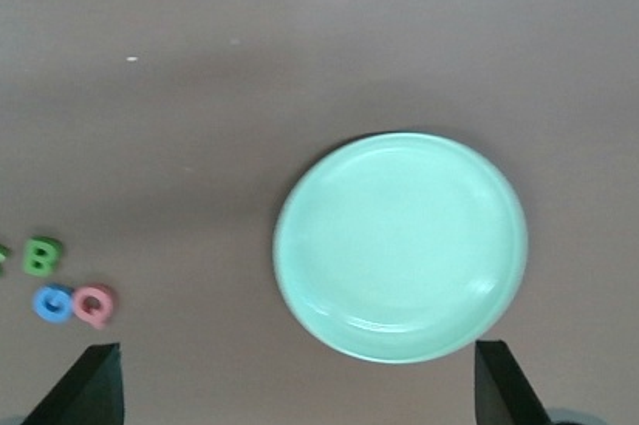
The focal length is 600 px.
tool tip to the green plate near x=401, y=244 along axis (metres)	0.33
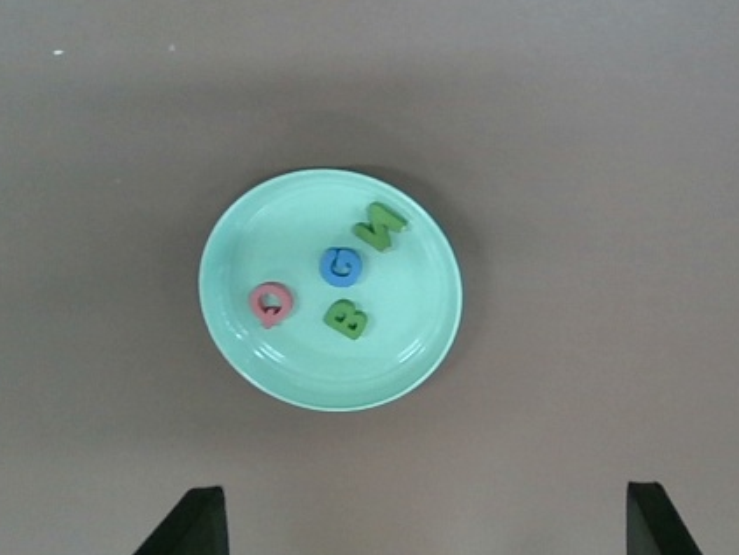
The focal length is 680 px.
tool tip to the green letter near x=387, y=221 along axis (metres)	0.36
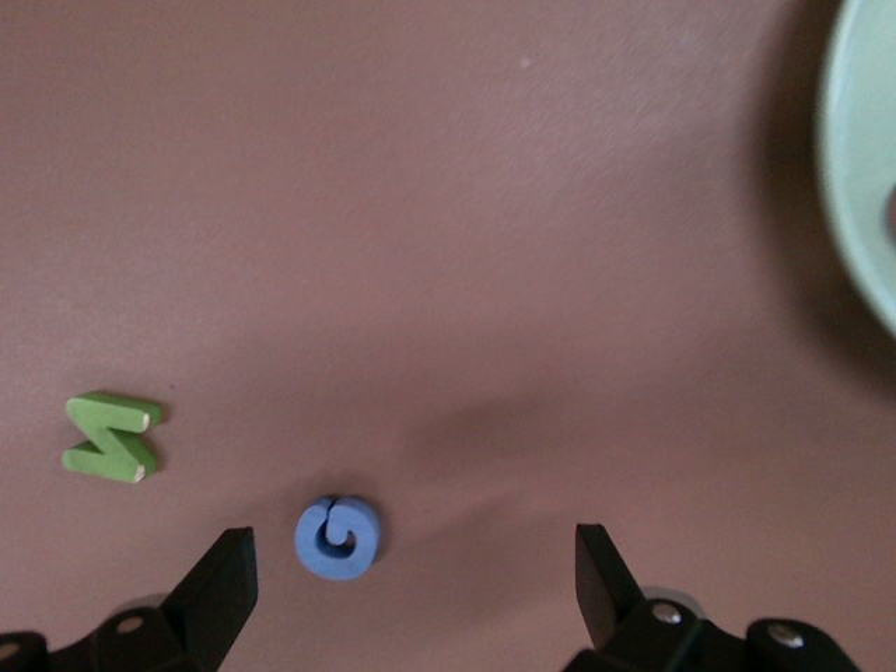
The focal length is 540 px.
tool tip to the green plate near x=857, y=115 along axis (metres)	0.02
